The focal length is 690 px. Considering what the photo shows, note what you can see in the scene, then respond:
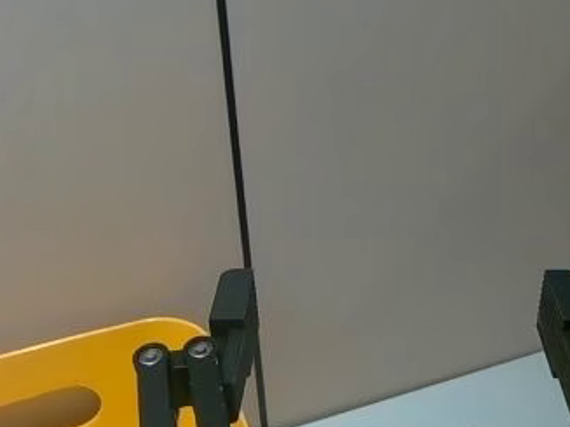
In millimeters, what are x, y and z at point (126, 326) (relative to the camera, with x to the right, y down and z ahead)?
(-79, 57, 363)

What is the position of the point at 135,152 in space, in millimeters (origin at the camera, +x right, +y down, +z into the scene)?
(-67, -28, 317)

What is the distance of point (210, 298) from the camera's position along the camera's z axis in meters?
0.38

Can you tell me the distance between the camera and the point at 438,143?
1.180ft

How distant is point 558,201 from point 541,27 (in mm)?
121

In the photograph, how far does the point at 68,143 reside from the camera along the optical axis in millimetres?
307

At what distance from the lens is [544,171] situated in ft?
1.29

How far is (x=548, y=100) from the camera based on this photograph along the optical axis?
36.3 cm

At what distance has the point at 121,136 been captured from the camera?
1.020 ft

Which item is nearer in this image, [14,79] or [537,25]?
[14,79]

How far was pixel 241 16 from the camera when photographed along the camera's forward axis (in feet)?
0.96

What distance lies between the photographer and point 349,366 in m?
0.44

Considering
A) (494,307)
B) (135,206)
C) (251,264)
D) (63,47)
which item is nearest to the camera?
(63,47)

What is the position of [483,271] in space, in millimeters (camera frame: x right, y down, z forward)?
(125, 36, 425)

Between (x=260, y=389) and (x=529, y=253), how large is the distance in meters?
0.19

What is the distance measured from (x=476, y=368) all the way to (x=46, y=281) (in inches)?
11.53

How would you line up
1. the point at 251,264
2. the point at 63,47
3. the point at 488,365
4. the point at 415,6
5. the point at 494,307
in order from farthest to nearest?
the point at 488,365 → the point at 494,307 → the point at 251,264 → the point at 415,6 → the point at 63,47

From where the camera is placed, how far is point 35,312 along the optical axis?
352 millimetres

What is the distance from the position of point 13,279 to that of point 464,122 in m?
0.24

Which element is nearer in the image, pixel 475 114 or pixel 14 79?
pixel 14 79

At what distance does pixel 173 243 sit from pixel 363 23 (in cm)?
14.3

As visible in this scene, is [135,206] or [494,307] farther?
[494,307]

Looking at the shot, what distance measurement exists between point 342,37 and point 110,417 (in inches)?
9.25
